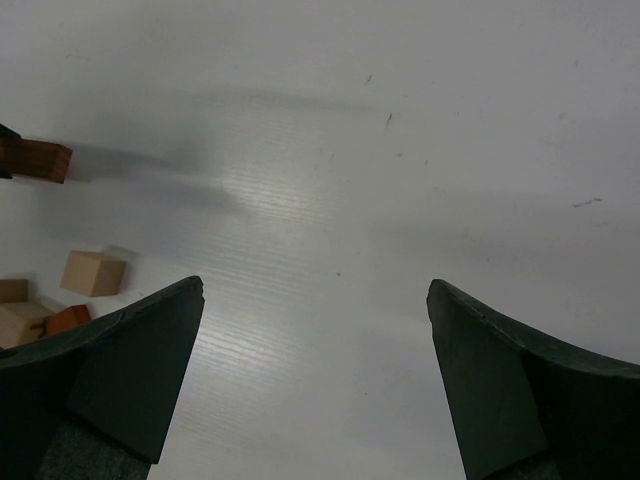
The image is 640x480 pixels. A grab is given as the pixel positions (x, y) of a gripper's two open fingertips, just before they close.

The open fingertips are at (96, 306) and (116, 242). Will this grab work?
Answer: Yes

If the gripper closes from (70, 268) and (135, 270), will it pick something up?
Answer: Yes

